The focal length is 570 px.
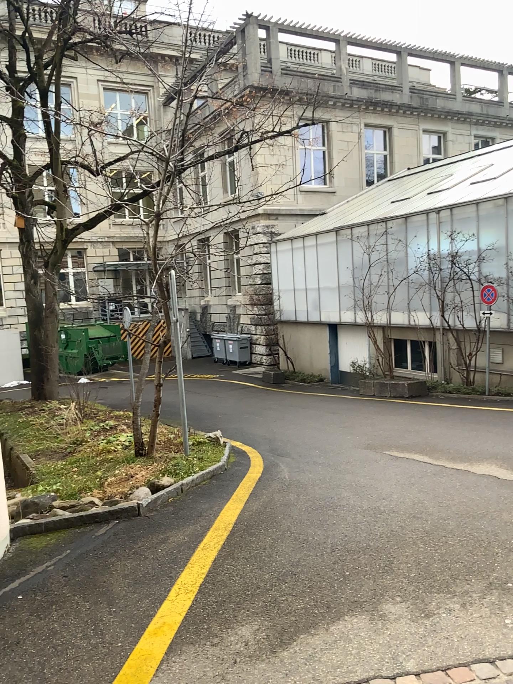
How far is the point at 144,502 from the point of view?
15.4 feet

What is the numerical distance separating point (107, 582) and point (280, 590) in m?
1.01

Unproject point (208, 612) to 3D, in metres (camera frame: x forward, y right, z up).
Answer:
(2.91, -0.24, -1.42)

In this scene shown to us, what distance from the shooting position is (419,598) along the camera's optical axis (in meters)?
2.96

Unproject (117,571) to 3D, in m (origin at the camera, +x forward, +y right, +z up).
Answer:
(3.42, -0.83, -1.43)

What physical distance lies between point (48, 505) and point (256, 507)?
166cm

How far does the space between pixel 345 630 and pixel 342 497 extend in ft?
6.95

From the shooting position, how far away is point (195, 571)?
3346 mm

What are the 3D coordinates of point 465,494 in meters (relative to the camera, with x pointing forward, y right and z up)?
(4.70, 1.73, -1.32)

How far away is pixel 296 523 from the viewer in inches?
165

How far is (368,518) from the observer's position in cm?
423

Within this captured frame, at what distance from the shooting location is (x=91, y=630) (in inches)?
109

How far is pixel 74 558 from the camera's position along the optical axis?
12.0 ft

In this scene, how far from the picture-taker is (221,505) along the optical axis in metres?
4.62

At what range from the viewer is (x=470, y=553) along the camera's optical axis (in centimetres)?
353
